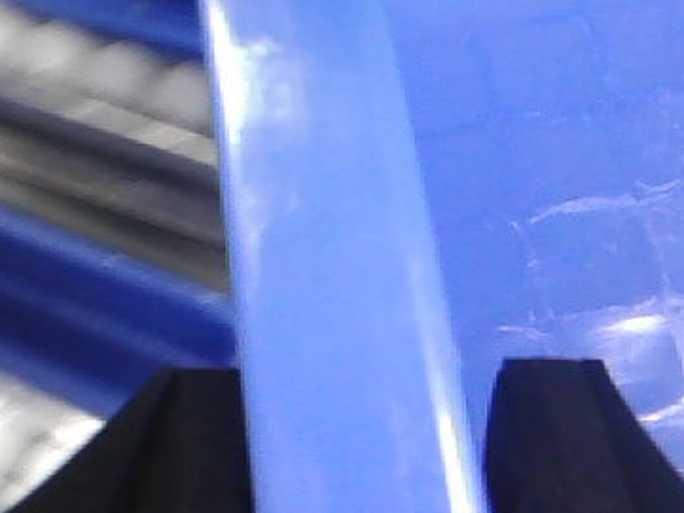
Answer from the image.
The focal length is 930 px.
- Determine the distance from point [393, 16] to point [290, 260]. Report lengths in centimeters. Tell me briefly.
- Straight line: 21.1 centimeters.
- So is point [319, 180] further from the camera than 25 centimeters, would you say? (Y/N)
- N.
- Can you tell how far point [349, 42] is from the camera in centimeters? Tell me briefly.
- 8.8 centimeters, roughly.
